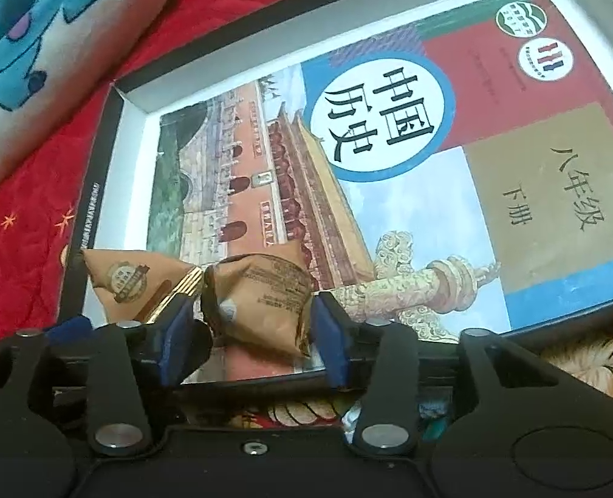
What is the distance between the camera and the spot at [120, 163]? Use centimeters. Leave out the unit.
Answer:
28.5
Could you tell me how far apart the spot at [120, 163] and the spot at [428, 150] really are? Use centimeters. Leave out the unit.
Answer:
20.0
So how far is the spot at [186, 29] from the spot at [110, 397]? Use centimeters. Leave out the unit.
Answer:
37.5
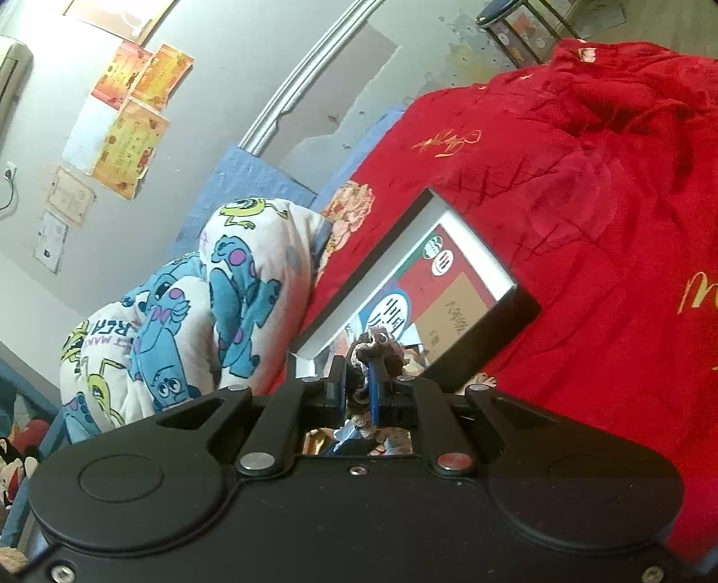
What is the distance between the camera and the spot at [388, 165]? Use centimeters. Leave out the unit.
Answer:
66.6
Could you tell me how far apart the spot at [70, 267] and the spot at [514, 256] really are? Use centimeters. Leave out the unit.
Answer:
179.0
So how far is the spot at [168, 233] from the spot at [236, 197]? Use centimeters. Leave out the unit.
Answer:
34.9
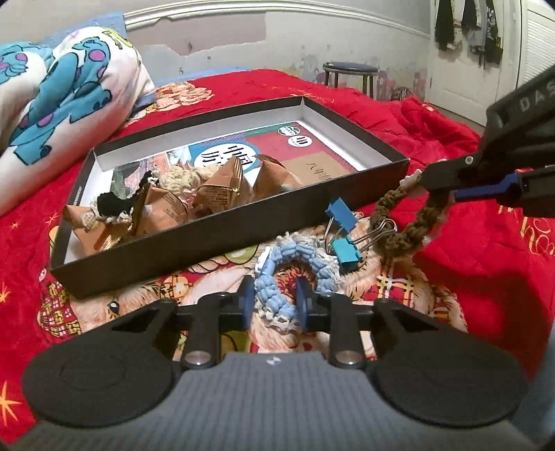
What is the distance between the camera and the spot at [383, 92]? Use centimeters. Leave out the unit.
Answer:
192.6
Could you tell me how far apart the spot at [439, 117] and the spot at [131, 220] really are? Use centimeters. Leave out the unit.
Answer:
44.1
So how far is the spot at [383, 92] from the spot at [350, 195]? Use centimeters. Leave out the unit.
Answer:
223.1
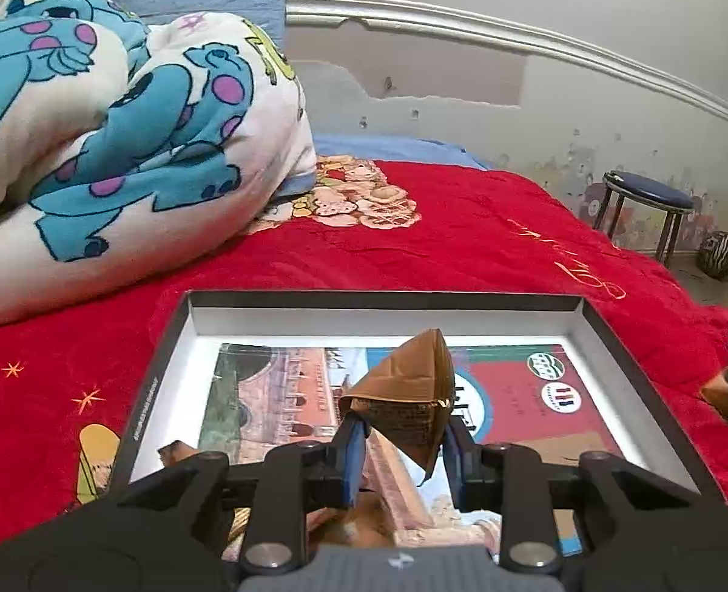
What is the distance between the camera and the spot at [591, 161]? Use centimeters. Leave out the unit.
Answer:
144.0
Could you tell me how far apart the spot at [420, 142] and the spot at [709, 180] really are? Use centimeters. Leave out the unit.
Answer:
166.3
So how far is the spot at [50, 362] from the spot at [591, 161]? Use centimeters. Leave out the unit.
Answer:
165.8
